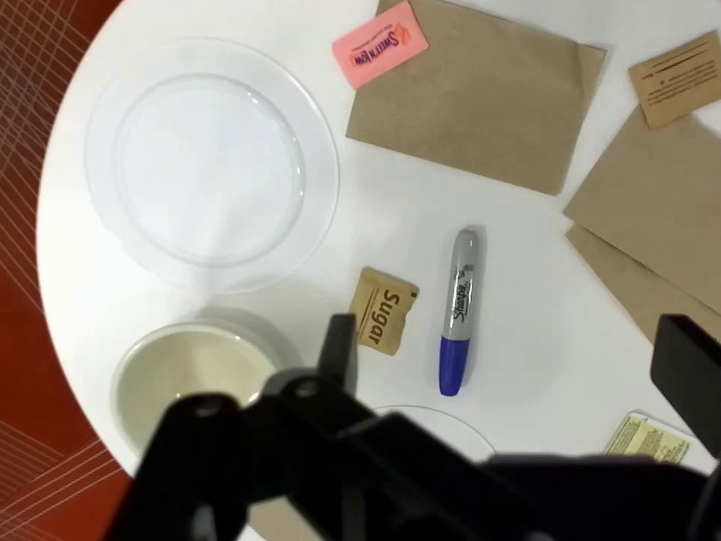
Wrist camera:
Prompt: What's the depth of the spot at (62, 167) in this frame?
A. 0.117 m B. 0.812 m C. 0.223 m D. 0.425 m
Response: D. 0.425 m

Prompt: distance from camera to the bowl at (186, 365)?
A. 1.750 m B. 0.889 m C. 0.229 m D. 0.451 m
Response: D. 0.451 m

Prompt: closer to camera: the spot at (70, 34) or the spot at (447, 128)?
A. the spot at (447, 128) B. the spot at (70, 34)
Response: A. the spot at (447, 128)

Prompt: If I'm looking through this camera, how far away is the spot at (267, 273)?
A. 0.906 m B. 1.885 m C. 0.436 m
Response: C. 0.436 m

